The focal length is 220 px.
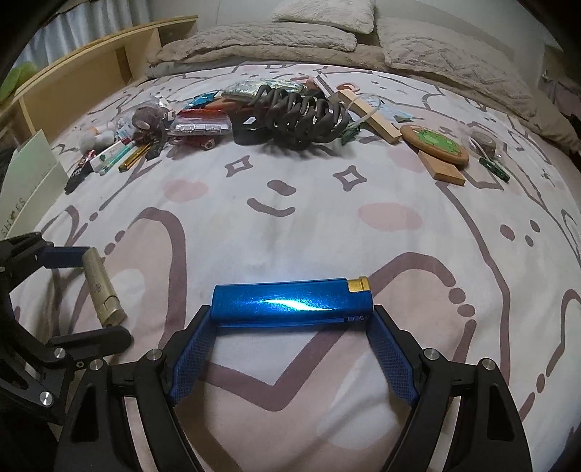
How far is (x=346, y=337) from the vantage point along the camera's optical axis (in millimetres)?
100

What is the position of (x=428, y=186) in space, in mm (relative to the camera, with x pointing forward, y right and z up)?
(167, 121, 56)

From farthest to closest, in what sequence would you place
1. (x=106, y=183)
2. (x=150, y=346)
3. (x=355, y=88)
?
(x=355, y=88) → (x=106, y=183) → (x=150, y=346)

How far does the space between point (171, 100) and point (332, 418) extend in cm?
61.9

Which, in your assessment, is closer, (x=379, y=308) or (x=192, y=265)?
(x=379, y=308)

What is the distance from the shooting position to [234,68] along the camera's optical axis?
1.674ft

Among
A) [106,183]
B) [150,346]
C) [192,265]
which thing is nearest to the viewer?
[150,346]

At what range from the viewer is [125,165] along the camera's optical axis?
216mm

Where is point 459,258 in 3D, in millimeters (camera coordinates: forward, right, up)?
(122, 114, -6)

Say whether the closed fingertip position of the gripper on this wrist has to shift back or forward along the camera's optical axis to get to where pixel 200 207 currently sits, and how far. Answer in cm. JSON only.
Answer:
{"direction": "forward", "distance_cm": 3.0}

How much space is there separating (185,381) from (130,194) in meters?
0.200

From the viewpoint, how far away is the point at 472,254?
0.123 meters

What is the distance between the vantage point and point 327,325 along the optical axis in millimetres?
105

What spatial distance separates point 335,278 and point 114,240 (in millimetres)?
175

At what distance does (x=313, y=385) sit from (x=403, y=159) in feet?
0.694

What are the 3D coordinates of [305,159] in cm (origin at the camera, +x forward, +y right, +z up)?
(19.0, 1.1, 8.1)

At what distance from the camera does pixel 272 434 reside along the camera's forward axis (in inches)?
2.91

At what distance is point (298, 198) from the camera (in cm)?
15.8

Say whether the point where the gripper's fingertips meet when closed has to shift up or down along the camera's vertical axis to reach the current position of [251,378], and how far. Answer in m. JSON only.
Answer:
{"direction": "down", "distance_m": 0.023}

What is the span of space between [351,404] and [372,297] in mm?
53

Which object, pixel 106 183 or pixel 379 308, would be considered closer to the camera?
pixel 379 308

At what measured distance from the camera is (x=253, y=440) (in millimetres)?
72

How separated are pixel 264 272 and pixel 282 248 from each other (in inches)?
0.76

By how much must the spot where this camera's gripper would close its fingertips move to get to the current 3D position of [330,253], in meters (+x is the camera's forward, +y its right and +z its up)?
(0.000, 0.021, 0.034)

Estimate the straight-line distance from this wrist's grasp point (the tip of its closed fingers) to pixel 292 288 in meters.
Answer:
0.026

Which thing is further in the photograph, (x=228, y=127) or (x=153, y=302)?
(x=228, y=127)

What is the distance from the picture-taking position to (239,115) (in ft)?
0.754
